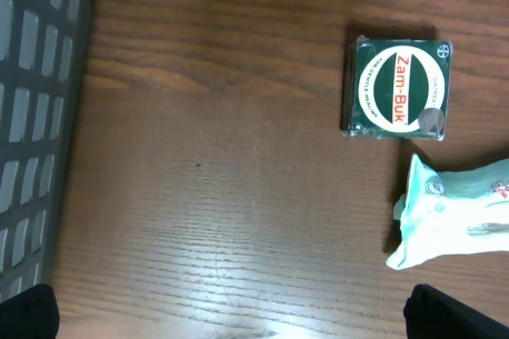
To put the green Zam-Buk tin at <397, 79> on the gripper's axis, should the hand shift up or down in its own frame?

Up.

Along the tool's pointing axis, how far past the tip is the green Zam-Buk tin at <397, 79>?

0.166 m.

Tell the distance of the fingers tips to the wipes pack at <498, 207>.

0.215 m.

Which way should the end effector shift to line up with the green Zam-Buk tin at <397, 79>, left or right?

Right.

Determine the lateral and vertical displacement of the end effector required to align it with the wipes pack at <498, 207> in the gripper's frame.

0.171 m to the right / 0.043 m down.

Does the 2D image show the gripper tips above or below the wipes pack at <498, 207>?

Below.

